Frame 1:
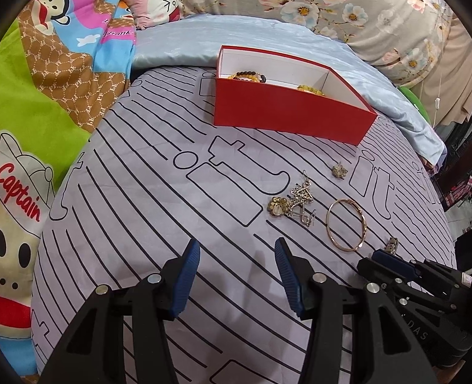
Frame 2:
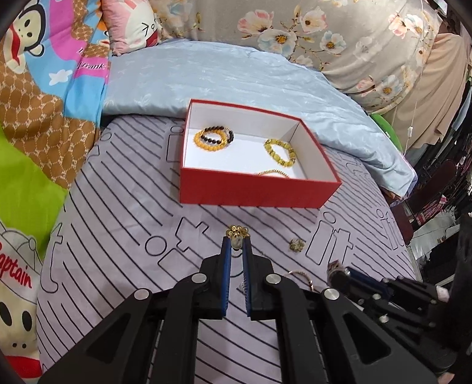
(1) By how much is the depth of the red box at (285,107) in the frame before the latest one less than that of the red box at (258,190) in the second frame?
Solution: 3.2 cm
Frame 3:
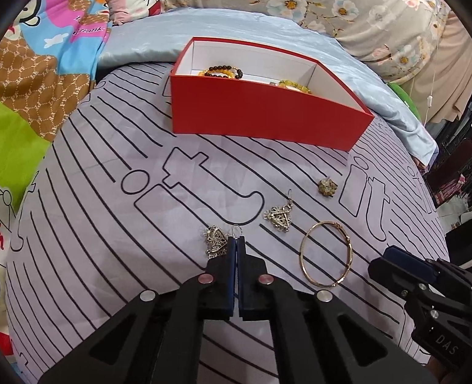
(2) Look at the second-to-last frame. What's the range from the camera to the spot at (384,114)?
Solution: 93.8 cm
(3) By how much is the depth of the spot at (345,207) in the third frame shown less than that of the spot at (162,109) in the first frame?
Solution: 6.2 cm
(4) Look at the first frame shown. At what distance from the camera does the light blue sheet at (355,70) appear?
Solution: 48.5 cm
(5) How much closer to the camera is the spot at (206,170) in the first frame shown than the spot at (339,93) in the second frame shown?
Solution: 74.6 cm
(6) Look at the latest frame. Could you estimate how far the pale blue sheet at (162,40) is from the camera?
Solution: 26.5 cm
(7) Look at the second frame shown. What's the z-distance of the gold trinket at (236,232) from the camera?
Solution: 13.4 cm
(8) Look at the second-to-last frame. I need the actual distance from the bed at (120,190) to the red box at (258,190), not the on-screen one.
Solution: 18.6 cm
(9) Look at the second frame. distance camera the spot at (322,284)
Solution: 21.3 cm
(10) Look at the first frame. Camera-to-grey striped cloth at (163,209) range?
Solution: 15.7 cm
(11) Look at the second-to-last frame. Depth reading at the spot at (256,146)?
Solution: 35.9 cm
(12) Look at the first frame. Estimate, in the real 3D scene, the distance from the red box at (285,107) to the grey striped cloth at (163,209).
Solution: 17.3 cm
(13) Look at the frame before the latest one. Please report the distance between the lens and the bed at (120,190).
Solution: 22.3 cm
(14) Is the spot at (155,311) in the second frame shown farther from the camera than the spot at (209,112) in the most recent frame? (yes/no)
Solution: no
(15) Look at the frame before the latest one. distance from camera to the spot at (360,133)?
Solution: 55.2 cm
